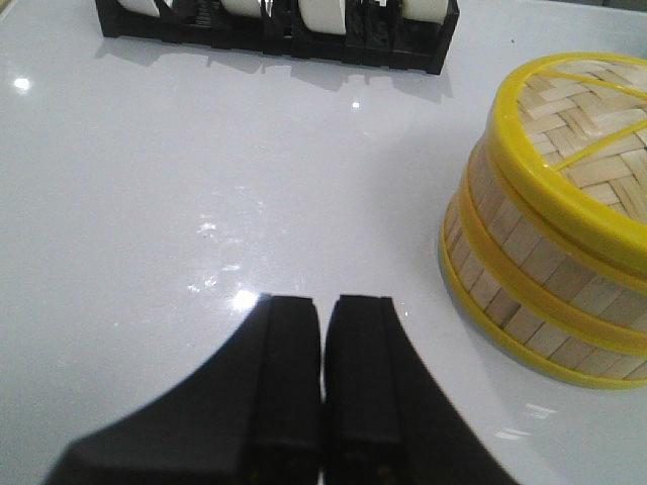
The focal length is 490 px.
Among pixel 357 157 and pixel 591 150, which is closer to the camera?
pixel 591 150

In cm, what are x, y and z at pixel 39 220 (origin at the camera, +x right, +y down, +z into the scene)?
(-23.2, 0.1, 40.8)

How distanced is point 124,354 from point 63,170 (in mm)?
195

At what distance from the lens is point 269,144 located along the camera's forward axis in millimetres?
498

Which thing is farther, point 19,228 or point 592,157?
point 19,228

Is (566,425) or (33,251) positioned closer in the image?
(566,425)

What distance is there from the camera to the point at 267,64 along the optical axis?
0.586 metres

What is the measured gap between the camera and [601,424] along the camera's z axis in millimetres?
352

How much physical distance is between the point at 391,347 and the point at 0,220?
1.356 feet

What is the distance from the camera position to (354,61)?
0.600m

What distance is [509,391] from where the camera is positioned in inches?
14.16

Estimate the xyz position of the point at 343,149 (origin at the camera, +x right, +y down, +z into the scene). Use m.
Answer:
(0.019, -0.073, 0.508)

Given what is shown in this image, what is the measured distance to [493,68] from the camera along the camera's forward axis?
636 mm

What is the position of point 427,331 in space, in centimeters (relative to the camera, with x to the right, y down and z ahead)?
(7.9, 8.6, 38.3)

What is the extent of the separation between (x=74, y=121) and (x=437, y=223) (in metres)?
0.362

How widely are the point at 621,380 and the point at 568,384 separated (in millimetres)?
34

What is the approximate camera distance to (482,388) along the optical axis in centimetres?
35.9

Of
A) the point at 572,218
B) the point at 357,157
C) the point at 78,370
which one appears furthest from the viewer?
the point at 357,157

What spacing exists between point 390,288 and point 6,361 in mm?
278

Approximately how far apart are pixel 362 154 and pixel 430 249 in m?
0.128

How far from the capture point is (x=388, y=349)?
94 mm

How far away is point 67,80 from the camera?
52.4 centimetres

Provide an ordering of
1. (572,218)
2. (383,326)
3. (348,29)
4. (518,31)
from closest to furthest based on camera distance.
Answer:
(383,326) → (572,218) → (348,29) → (518,31)
